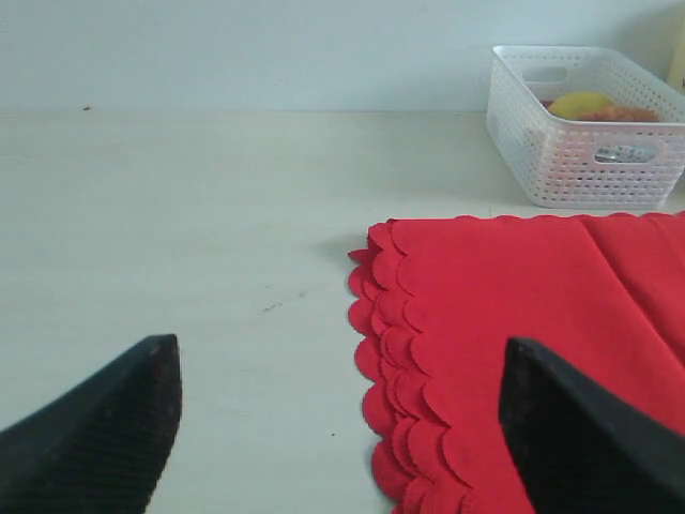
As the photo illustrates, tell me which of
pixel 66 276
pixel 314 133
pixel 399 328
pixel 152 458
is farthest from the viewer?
pixel 314 133

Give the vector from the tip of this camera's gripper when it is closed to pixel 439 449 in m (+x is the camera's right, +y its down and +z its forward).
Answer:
(0.048, 0.076, 0.146)

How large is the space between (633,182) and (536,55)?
0.21 meters

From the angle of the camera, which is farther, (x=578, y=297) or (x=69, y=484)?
(x=578, y=297)

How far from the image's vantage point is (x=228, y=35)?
0.58 meters

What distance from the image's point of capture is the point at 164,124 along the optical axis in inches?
23.23

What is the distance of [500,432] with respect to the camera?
27.4cm

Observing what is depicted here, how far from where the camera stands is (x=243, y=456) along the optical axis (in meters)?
0.27

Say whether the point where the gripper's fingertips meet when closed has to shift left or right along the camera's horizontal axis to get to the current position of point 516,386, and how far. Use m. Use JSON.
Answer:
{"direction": "right", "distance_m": 0.035}

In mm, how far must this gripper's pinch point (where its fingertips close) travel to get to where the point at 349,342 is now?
216

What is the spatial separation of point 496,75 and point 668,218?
0.737 ft

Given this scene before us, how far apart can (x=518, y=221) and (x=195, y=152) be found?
0.32 m

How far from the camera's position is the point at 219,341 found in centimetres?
33.1

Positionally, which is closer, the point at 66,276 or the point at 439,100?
the point at 66,276

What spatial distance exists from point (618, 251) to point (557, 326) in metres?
0.10

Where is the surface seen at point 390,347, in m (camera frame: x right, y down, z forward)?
(0.030, 0.070, 0.324)

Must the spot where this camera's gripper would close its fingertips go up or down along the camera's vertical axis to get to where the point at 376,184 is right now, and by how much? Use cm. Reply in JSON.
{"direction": "up", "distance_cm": 7.8}

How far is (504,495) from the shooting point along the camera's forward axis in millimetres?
246

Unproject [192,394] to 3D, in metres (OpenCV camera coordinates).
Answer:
(-0.084, 0.091, 0.299)

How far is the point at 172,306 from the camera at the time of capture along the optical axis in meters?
0.35

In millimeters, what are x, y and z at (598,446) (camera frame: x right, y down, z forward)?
(39, 32, 81)

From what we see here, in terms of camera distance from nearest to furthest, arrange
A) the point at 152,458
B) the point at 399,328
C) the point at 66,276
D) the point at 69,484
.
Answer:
the point at 69,484
the point at 152,458
the point at 399,328
the point at 66,276

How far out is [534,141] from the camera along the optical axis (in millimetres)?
458

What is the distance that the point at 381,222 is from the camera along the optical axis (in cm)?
44.6

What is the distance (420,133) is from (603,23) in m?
0.24

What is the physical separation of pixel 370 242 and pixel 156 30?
0.35 m

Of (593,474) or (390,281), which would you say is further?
(390,281)
